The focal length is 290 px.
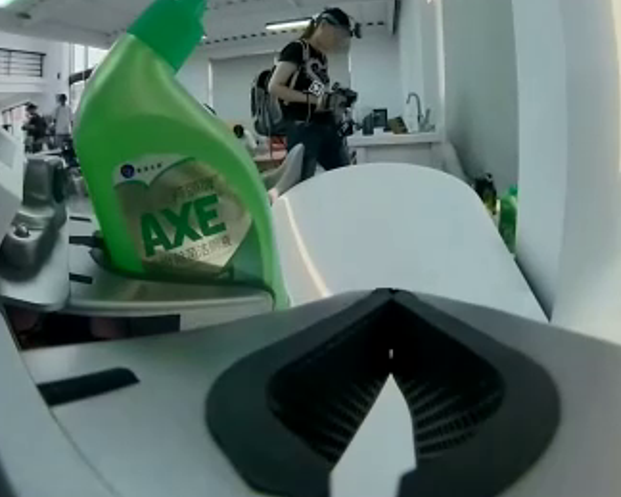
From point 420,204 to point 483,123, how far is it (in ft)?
2.103

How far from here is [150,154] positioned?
11.8 cm

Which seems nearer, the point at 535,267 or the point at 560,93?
the point at 560,93

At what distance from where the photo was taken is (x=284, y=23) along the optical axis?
312.2 centimetres

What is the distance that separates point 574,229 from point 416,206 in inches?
18.77

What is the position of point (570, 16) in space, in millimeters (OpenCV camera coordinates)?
(404, -348, 234)

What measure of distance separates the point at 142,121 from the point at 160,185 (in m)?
0.028

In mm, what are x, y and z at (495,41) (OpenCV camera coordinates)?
(697, -776, 762)

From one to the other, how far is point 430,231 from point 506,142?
561mm

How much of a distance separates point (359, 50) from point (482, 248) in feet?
12.046

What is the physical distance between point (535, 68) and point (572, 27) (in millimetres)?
122

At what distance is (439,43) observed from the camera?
1.520 metres

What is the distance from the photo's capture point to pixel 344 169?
1.172 meters

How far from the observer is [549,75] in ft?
1.082

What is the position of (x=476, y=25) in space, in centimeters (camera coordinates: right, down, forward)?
(72.6, -98.9, 89.7)

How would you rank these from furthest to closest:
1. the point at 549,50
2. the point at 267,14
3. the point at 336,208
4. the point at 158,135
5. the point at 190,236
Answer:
the point at 267,14 > the point at 336,208 > the point at 549,50 > the point at 190,236 > the point at 158,135

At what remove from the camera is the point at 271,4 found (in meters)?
3.039

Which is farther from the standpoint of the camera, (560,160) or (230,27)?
(230,27)

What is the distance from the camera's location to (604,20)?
0.692 feet

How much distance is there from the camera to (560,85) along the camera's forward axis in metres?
0.307

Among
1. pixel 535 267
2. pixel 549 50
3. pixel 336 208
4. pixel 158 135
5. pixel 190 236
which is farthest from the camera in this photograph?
pixel 336 208

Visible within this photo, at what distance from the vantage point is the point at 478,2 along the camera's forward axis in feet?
2.673
